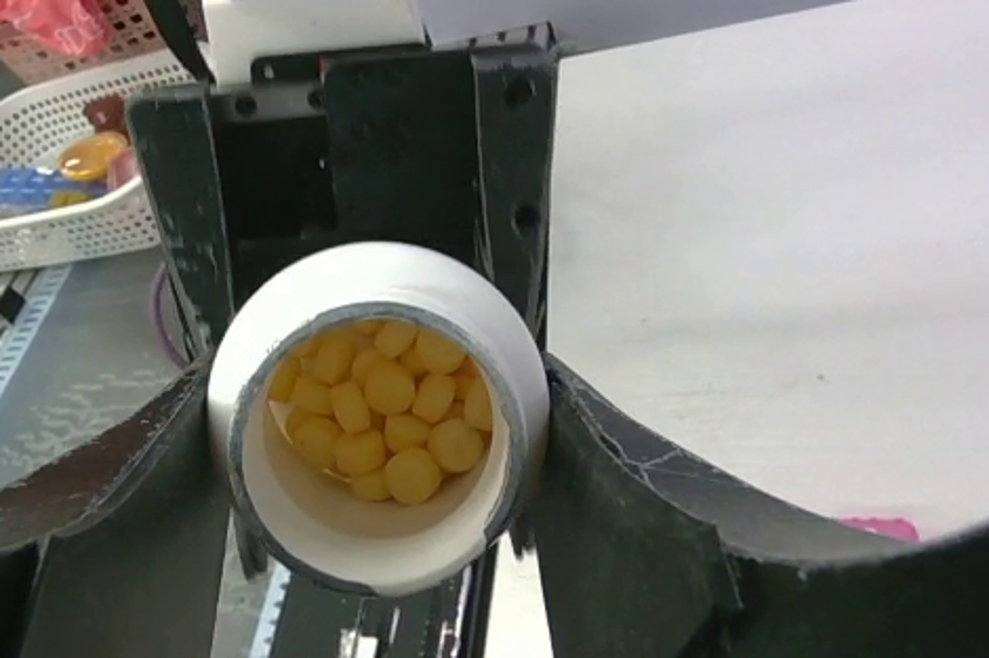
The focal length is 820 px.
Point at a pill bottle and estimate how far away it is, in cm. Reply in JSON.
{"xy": [386, 547], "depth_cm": 12.5}
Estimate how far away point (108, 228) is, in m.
0.761
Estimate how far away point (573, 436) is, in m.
0.109
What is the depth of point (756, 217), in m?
0.540
